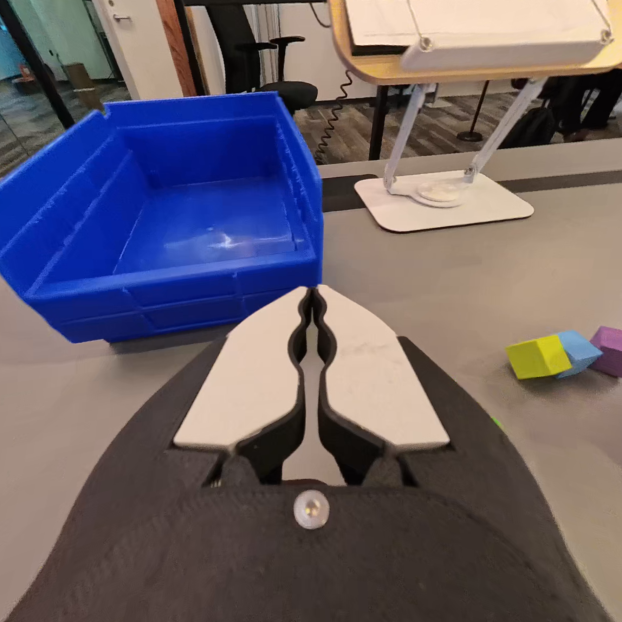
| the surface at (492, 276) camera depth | 31 cm |
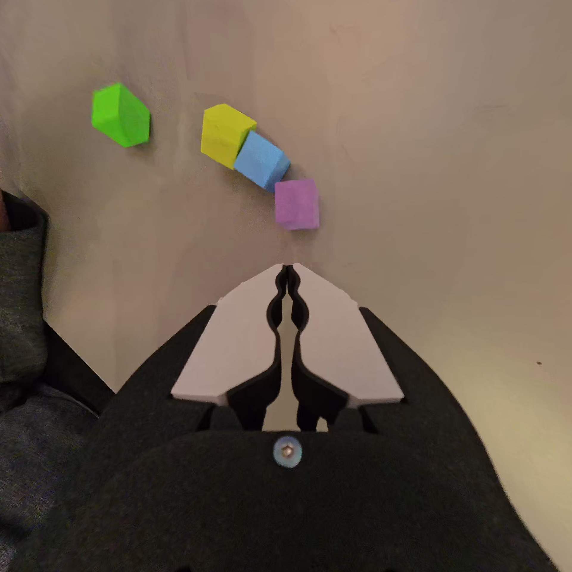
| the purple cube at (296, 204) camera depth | 15 cm |
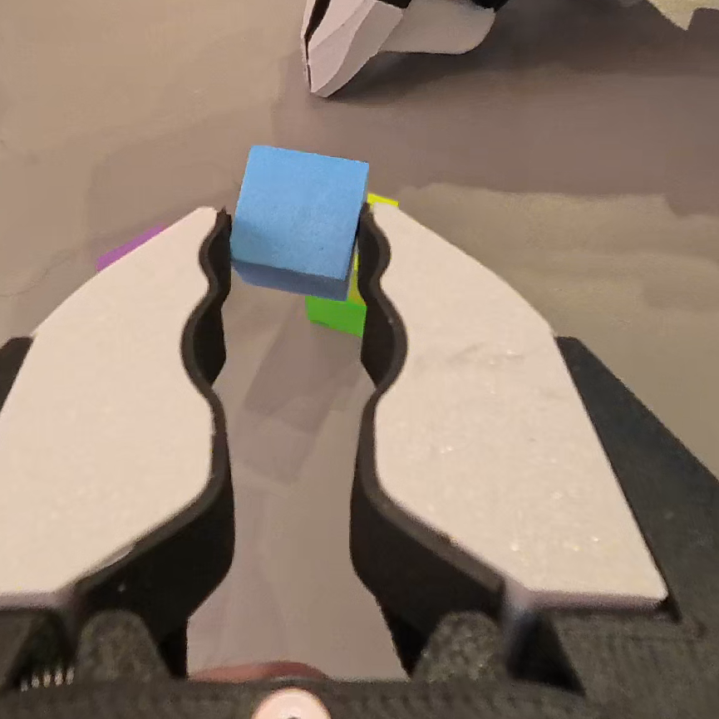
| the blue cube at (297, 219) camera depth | 13 cm |
